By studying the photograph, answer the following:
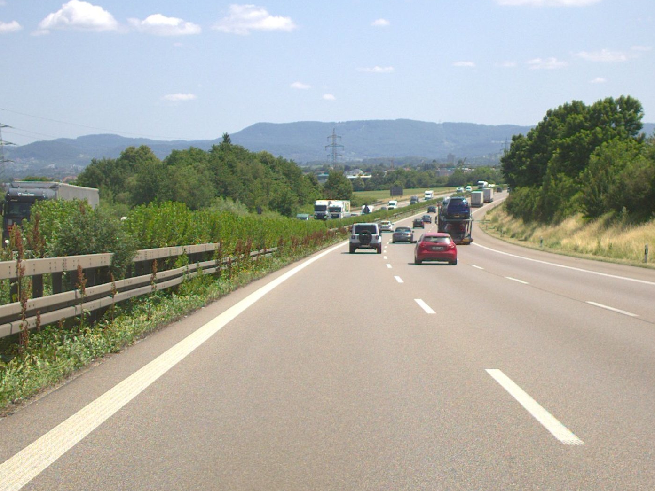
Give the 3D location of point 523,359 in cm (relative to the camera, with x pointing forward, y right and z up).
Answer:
(1917, 233, -134)

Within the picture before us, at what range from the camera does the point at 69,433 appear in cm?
1199

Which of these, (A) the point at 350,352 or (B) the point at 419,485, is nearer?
(B) the point at 419,485

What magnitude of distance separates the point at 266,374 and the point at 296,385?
1163mm

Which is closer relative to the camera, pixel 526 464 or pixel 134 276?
pixel 526 464

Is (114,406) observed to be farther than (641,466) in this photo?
Yes

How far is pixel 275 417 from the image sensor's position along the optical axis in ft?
43.0

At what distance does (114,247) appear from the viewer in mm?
24117

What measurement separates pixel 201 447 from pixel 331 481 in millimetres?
1737

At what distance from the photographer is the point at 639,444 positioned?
462 inches

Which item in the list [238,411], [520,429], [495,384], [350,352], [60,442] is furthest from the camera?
[350,352]

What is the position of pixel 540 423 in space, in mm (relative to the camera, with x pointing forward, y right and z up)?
(12886, 1712, -1413)

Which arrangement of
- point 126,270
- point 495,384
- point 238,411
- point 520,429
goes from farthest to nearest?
point 126,270, point 495,384, point 238,411, point 520,429

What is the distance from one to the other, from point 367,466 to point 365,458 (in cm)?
41

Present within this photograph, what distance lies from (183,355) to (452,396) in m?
5.31

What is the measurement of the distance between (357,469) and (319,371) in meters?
6.92

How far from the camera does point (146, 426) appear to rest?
40.7 ft

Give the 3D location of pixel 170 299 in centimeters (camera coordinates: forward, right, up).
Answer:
(2962, -288, -98)

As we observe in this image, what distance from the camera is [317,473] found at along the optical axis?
33.3 ft

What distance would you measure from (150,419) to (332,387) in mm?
3041

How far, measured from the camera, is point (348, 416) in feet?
43.3

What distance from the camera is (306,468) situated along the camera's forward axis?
1043 cm

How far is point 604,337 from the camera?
77.0 ft
